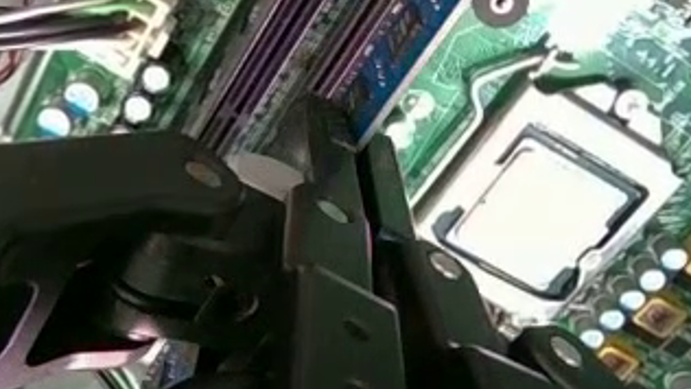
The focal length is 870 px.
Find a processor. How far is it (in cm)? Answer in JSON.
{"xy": [543, 199], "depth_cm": 20.6}
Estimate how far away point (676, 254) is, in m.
0.208
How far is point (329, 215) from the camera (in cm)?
12.6
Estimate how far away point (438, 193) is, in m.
0.208
